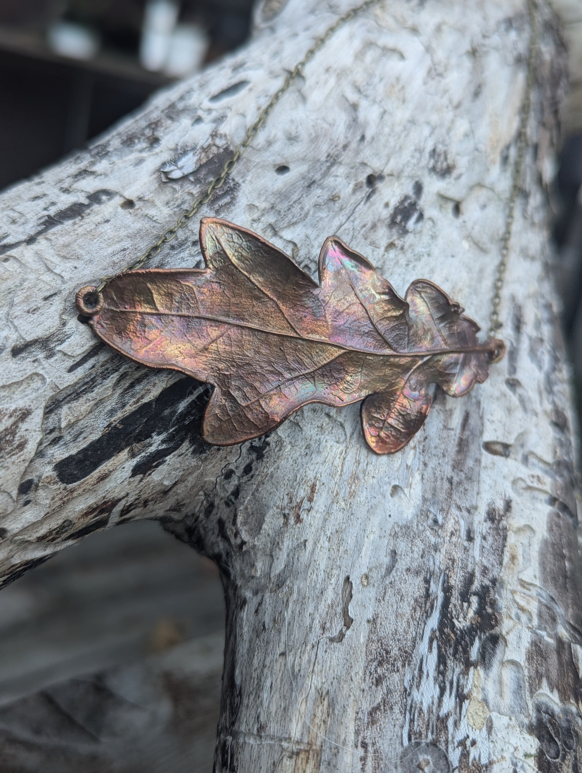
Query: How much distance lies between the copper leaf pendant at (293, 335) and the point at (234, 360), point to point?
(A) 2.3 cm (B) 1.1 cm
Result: (B)
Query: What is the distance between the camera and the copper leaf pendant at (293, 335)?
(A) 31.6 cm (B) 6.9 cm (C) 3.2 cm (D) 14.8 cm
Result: (D)
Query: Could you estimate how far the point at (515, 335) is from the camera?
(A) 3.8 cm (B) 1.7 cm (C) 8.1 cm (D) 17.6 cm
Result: (D)
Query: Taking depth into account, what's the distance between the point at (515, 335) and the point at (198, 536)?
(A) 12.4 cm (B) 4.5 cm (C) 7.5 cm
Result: (C)
